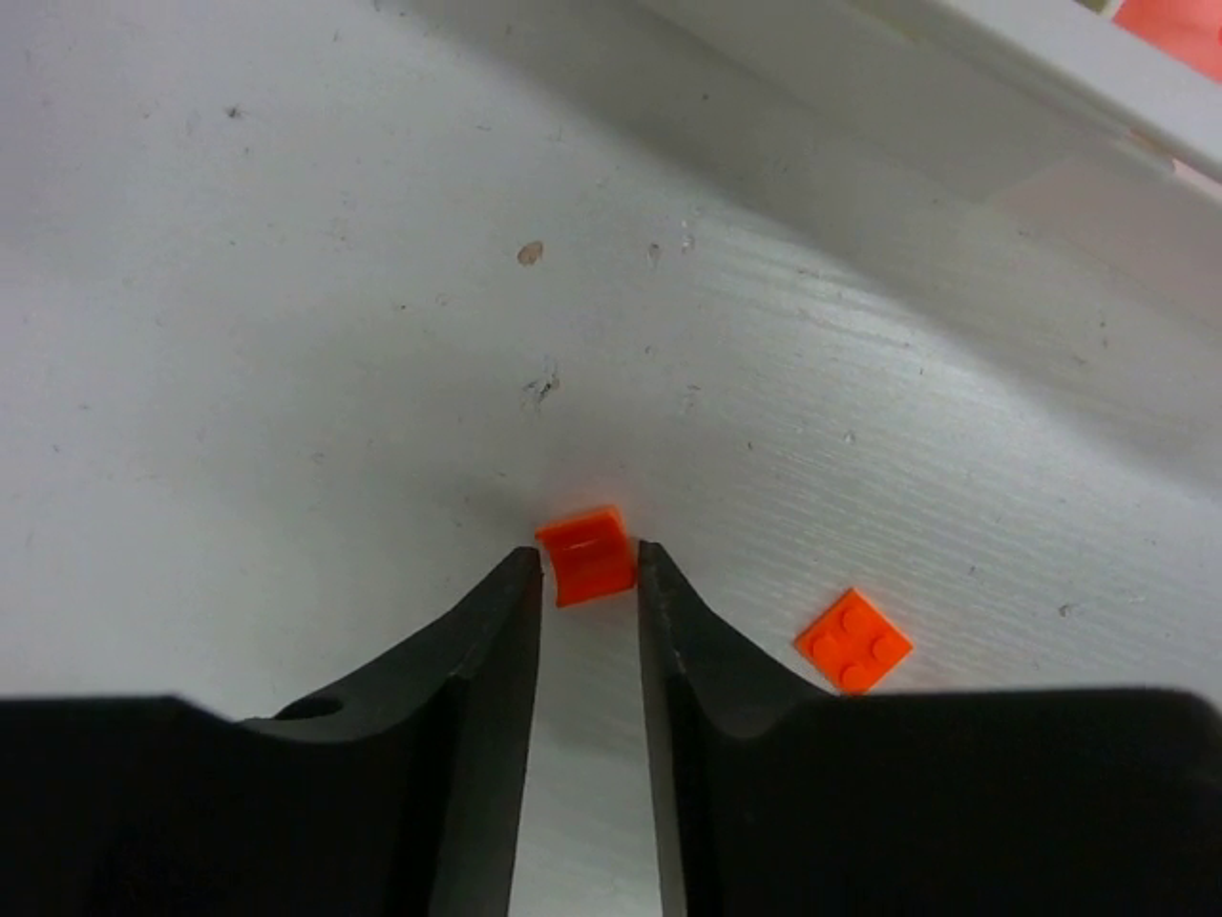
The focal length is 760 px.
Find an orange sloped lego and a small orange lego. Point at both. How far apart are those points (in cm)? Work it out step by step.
Orange sloped lego: at (587, 545), depth ~ 15.1 cm
Small orange lego: at (850, 644), depth ~ 14.7 cm
Gap across the image ~ 5.5 cm
Depth gap = 15.1 - 14.7 = 0.4 cm
Straight-line distance = sqrt(gap across the image**2 + depth gap**2) = sqrt(5.5**2 + 0.4**2) = 5.5 cm
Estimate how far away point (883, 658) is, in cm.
14.5
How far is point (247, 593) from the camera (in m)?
0.166
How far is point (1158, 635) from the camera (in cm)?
14.0
